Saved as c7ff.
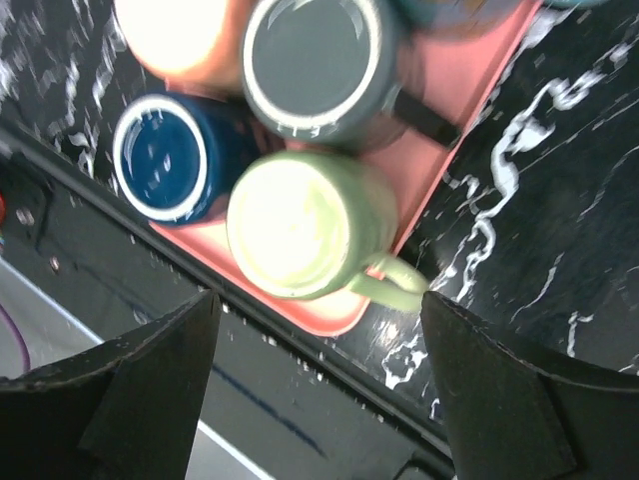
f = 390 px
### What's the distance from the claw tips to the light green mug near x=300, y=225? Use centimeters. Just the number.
6.0

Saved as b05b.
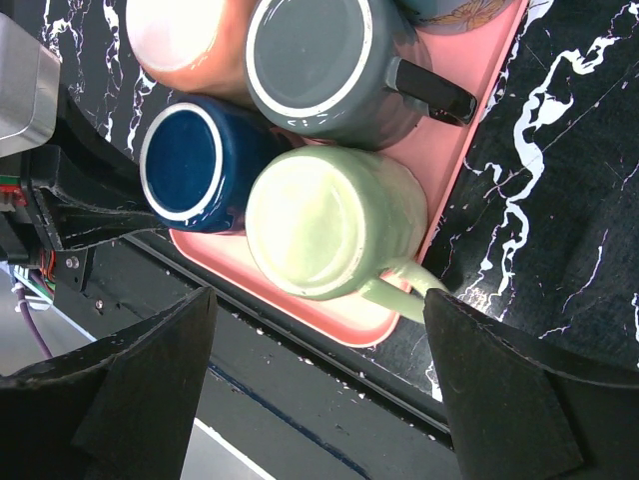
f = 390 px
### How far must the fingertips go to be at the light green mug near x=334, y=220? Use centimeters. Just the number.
5.3

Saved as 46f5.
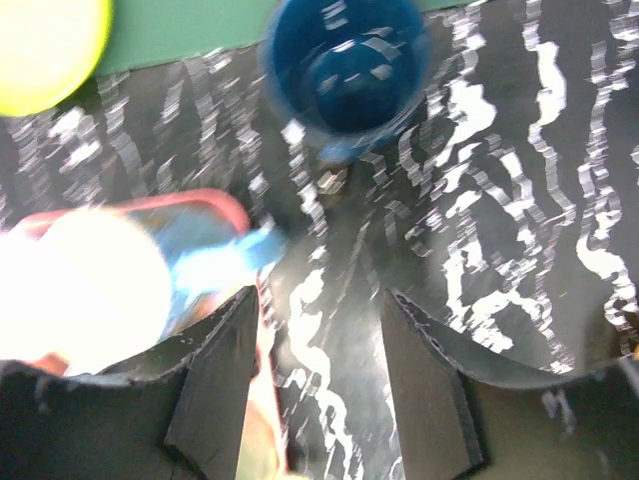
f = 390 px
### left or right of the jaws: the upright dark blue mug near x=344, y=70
right

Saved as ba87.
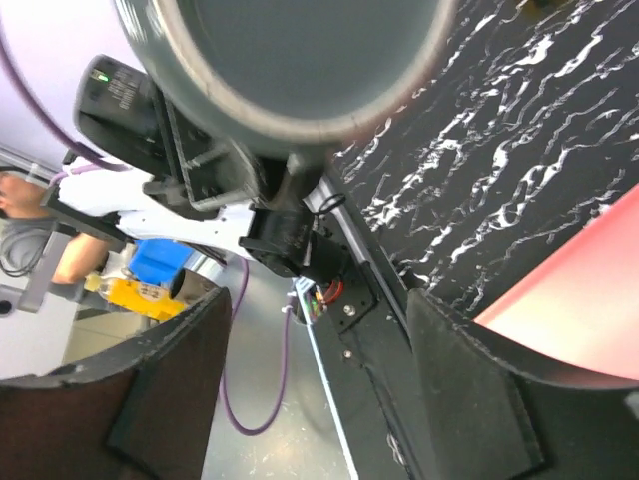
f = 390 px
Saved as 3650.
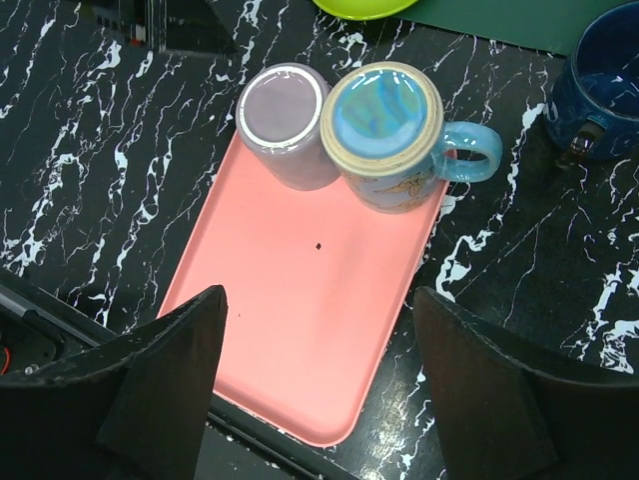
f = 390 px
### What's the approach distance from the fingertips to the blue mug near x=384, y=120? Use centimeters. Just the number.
14.6

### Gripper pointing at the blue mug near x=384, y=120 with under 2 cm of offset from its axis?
Nope.

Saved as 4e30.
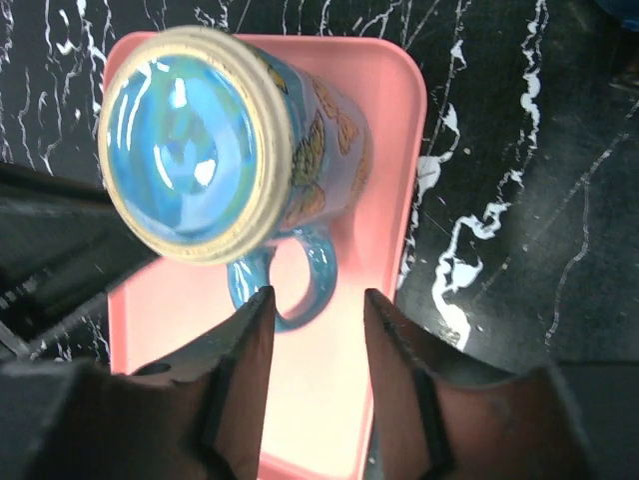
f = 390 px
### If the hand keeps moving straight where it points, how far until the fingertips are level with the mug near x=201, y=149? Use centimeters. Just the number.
2.5

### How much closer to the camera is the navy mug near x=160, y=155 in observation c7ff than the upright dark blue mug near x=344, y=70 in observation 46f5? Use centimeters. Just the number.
3.9

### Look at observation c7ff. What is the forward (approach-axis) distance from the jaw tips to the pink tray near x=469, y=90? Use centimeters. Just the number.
14.6

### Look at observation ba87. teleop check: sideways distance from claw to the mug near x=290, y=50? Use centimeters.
left 0.6

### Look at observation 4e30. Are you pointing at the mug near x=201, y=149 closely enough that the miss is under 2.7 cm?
Nope.

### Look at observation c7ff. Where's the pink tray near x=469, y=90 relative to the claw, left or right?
right

